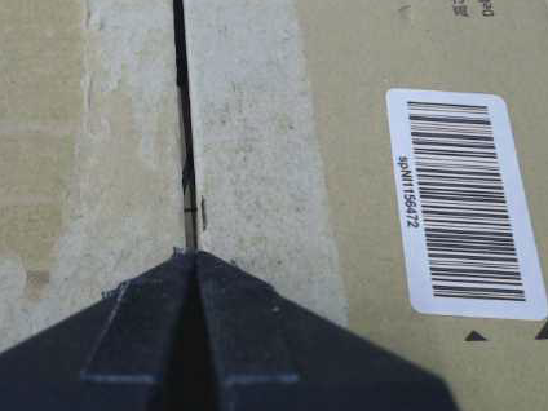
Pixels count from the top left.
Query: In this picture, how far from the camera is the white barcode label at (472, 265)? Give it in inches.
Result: 7.1in
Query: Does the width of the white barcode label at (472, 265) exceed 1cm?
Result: yes
